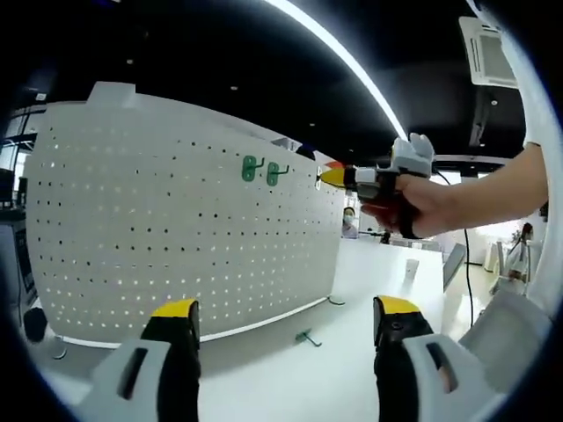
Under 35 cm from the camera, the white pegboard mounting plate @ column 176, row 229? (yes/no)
Yes
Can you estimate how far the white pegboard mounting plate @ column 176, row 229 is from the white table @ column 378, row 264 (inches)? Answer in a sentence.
The distance from the white table @ column 378, row 264 to the white pegboard mounting plate @ column 176, row 229 is 40.8 in.
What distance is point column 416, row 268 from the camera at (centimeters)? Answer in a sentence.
Point column 416, row 268 is at a depth of 66.6 cm.
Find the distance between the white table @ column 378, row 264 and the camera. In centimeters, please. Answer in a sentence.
The distance between the lens and the white table @ column 378, row 264 is 95.0 cm.
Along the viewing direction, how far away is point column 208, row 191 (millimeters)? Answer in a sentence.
Point column 208, row 191 lies at roughly 262 mm from the camera.
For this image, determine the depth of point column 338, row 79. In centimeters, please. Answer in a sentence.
Along the camera's viewing axis, point column 338, row 79 is 204.2 cm out.
